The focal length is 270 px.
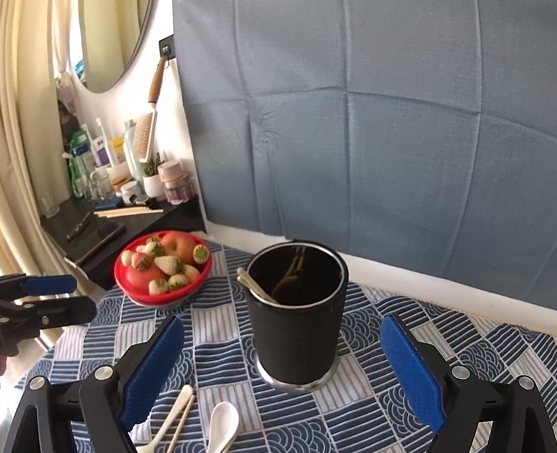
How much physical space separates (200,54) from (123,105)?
35.8 centimetres

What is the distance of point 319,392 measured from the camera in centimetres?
29.0

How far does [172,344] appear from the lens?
9.4 centimetres

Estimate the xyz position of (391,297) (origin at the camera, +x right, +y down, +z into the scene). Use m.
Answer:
(0.192, 0.118, 0.415)

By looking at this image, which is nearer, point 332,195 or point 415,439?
point 415,439

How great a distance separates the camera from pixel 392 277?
1.561ft

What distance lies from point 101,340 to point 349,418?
0.41 m

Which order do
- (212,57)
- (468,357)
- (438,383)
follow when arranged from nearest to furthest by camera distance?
(438,383) < (468,357) < (212,57)

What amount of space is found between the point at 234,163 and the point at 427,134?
0.38 metres

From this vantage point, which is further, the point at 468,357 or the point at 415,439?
the point at 468,357

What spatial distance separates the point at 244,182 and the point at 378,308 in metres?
0.37

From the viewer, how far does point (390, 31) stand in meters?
0.28

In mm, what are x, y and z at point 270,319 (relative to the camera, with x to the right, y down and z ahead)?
(-8, 85, 234)

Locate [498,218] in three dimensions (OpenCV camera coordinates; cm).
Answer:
(34.9, -2.0, 31.9)

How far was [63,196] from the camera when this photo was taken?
81.0 centimetres

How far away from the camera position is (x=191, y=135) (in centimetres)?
58.1

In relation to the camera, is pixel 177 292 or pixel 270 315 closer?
pixel 270 315

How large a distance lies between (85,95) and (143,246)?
2.618ft

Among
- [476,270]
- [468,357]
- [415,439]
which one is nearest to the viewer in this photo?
[415,439]

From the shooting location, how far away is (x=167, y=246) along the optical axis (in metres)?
0.43

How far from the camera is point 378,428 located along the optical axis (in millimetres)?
234

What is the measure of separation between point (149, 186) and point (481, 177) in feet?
2.35

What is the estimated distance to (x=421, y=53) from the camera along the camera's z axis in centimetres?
27.7
